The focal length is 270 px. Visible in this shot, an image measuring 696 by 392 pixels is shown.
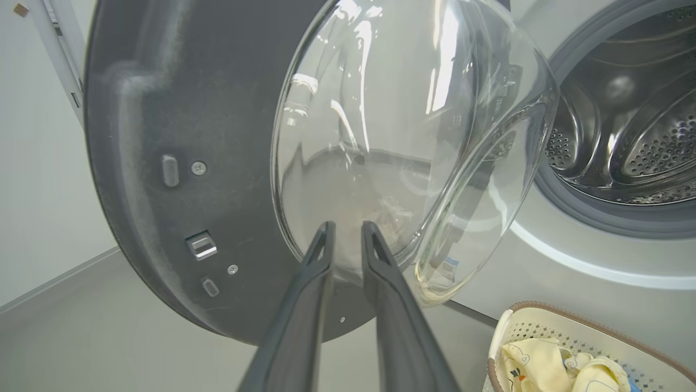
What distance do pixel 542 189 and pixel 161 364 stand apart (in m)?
0.763

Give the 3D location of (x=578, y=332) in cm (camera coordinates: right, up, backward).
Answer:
(39.9, -24.5, -44.3)

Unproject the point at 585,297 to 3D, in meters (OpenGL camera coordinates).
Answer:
(0.402, -0.181, -0.437)

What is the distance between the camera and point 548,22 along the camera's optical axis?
328 millimetres

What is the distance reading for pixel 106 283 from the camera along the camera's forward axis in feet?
2.177

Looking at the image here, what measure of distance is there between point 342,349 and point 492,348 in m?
0.296

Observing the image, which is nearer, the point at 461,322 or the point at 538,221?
the point at 538,221

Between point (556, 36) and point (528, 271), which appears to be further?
point (528, 271)

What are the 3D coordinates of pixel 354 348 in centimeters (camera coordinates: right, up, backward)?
(1.6, -33.2, -55.9)

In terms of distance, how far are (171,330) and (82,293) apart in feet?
0.935

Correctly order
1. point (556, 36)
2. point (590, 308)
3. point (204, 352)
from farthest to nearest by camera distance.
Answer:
point (204, 352) > point (590, 308) > point (556, 36)

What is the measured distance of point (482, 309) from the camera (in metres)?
0.578

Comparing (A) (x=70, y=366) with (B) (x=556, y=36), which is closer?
(B) (x=556, y=36)

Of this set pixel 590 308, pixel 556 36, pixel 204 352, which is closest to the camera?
pixel 556 36

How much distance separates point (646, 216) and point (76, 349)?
3.403 feet

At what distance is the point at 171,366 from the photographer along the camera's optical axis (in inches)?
19.92

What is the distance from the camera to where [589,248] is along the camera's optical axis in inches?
16.61

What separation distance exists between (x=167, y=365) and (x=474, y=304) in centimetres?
64.2

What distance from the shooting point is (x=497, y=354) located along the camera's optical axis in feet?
1.351

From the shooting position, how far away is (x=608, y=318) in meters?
0.426

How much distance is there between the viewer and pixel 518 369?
0.456 meters

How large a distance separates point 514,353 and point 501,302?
0.096 metres

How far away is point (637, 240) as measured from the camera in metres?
0.380
